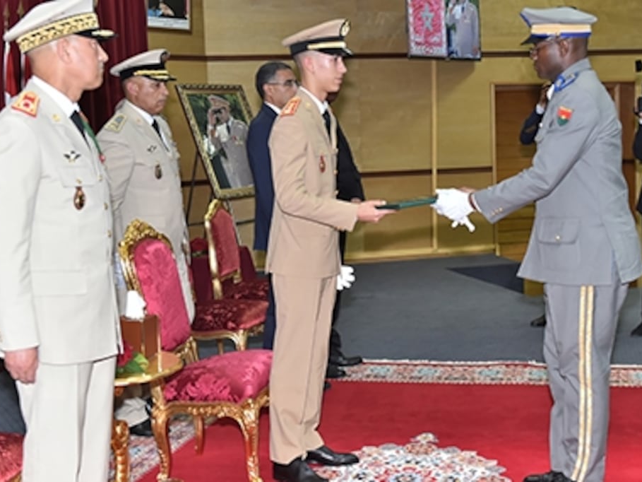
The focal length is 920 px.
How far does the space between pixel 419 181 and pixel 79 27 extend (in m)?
7.14

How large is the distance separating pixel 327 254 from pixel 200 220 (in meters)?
4.93

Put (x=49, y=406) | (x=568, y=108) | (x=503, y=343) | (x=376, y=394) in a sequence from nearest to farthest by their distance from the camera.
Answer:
(x=49, y=406), (x=568, y=108), (x=376, y=394), (x=503, y=343)

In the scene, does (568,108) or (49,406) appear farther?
(568,108)

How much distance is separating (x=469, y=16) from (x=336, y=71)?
5865 mm

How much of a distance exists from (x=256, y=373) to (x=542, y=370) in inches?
82.8

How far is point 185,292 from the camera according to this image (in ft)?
12.7

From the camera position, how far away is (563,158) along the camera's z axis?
3018 mm

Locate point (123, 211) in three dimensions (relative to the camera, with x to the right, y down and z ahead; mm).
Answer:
(-877, -131, 4132)

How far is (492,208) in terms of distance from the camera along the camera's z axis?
3.24 metres

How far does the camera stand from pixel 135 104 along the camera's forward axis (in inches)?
169

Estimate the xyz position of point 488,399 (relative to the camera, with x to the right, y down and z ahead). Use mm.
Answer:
(814, 771, 4452)

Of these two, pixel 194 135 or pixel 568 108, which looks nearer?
pixel 568 108

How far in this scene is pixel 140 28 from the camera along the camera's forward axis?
6.59 metres

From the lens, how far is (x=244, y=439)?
3841mm

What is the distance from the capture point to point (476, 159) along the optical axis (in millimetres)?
9484

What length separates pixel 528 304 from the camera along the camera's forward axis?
6925 millimetres

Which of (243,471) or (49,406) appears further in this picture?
(243,471)

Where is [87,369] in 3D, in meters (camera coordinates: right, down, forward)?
(-0.63, 0.35, 2.50)

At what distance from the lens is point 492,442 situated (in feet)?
12.6

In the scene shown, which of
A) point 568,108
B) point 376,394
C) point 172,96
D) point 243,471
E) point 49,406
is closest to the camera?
point 49,406

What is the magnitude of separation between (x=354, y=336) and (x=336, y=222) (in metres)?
3.01

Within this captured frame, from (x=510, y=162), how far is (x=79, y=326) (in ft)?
26.2
